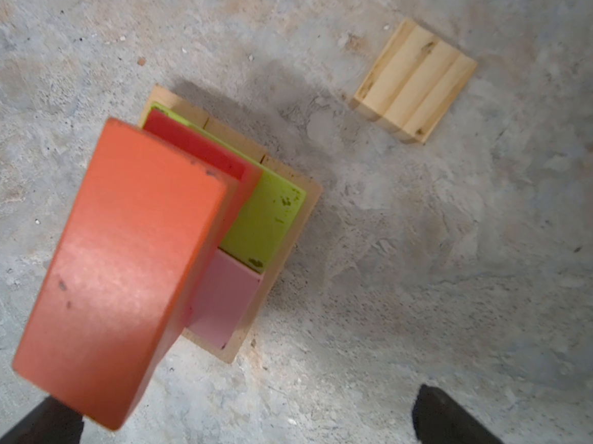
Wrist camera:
axial distance tip to the small tan block at (414, 88) = 6.2 centimeters
the pink brick at (224, 300) depth along approach from the fingertips = 3.1 centimeters
range to the lime-green brick at (263, 220) from gripper tips = 5.2 centimeters
side shift to align with the small tan block at (414, 88) = 6.0 centimeters right
wrist image vertical delta from the gripper axis to the orange brick at (123, 264) = 4.5 centimeters up
the orange brick at (123, 264) L/R of the gripper = Left
shift to point the fingers at the pink brick at (224, 300) = 0.6 centimeters left and 0.9 centimeters up
